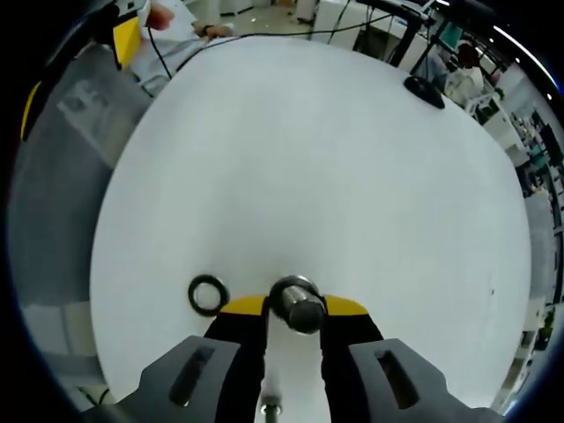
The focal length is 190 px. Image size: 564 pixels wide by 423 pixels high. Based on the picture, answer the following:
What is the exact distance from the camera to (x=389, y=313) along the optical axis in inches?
5.39

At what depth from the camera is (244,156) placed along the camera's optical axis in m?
0.16

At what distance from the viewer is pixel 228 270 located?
0.14m

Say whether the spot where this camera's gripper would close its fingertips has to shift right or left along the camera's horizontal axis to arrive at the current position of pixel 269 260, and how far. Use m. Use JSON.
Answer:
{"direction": "left", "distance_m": 0.019}

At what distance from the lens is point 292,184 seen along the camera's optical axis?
0.16m

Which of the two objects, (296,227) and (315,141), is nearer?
(296,227)

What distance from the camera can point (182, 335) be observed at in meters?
0.12

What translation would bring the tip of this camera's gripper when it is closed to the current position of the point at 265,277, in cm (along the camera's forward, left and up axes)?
(1.2, 2.2, 1.4)

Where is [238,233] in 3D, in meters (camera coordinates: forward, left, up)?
(0.145, 0.040, -0.014)

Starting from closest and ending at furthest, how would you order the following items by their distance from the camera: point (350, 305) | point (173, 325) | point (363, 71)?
point (350, 305) < point (173, 325) < point (363, 71)

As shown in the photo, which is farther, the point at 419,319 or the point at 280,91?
the point at 280,91

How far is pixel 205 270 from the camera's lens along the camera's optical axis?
13.4 cm

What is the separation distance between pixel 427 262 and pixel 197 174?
0.25m

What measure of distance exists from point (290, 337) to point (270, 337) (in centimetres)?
1.5

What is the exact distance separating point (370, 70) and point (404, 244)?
0.31 m

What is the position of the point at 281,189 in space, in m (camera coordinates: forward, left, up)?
(0.158, 0.006, 0.021)

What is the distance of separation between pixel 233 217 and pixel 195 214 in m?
0.04

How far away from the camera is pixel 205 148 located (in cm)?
16.4

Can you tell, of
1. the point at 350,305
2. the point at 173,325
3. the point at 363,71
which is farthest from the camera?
the point at 363,71

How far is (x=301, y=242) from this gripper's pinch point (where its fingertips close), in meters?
0.05

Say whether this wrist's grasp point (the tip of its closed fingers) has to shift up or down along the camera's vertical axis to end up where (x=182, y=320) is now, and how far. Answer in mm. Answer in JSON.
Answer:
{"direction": "down", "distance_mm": 26}

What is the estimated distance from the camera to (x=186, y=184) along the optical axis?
0.498ft

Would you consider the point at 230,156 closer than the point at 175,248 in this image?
No

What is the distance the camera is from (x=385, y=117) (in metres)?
0.20

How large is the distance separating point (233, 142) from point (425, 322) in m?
0.28

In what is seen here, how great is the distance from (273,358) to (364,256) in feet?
0.38

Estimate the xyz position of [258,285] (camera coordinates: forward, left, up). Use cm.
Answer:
(13.6, 2.3, -5.4)
